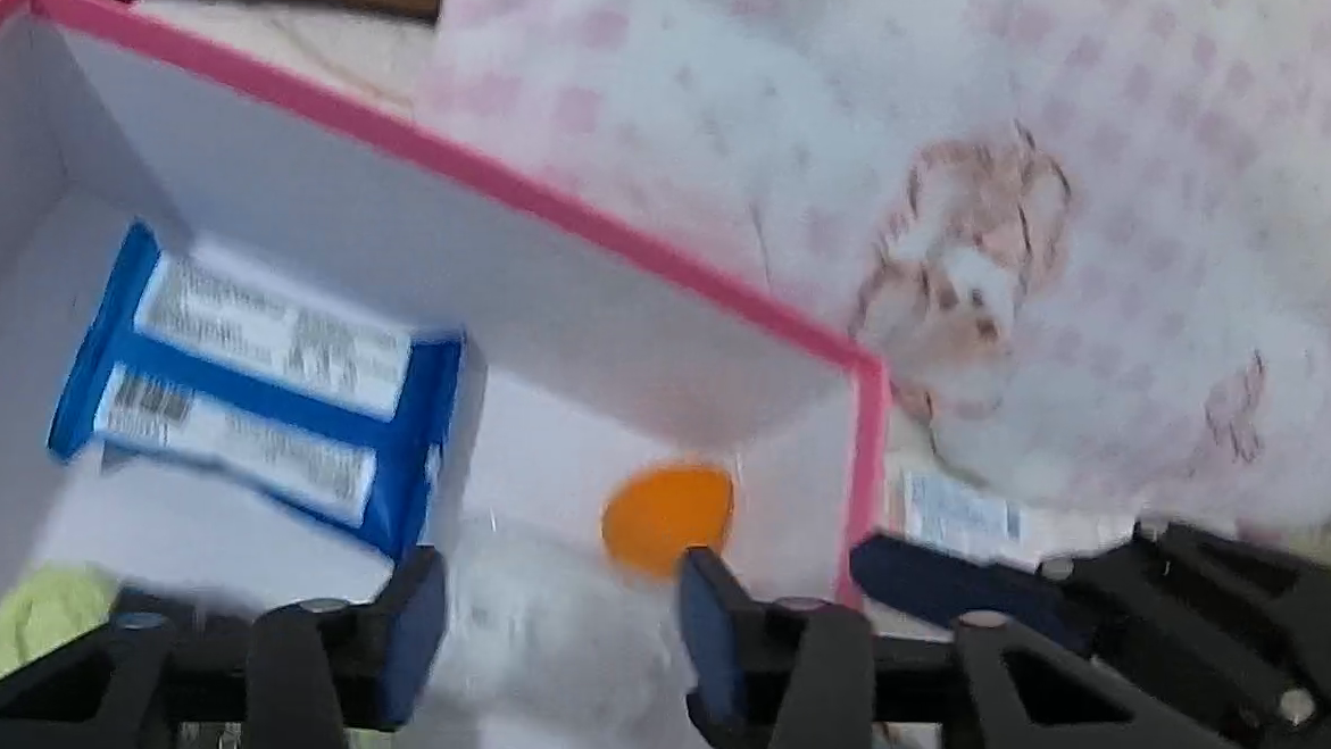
Ranking the objects by how close they appear to the image's bottom edge, closest first, does the blue wipes pack rank above the orange sponge?
Answer: no
Seen from the reverse side of a transparent slide of this photo, which side of the orange sponge is the blue wipes pack on: left or right?
Answer: right
If a spotlight sweeping sideways lit the orange sponge first and then the blue wipes pack, which way was it moving, right or left?
Answer: left
If only the right half of the picture were kept, would the part of the pink box located at (429, 155) be cropped out?
Answer: yes
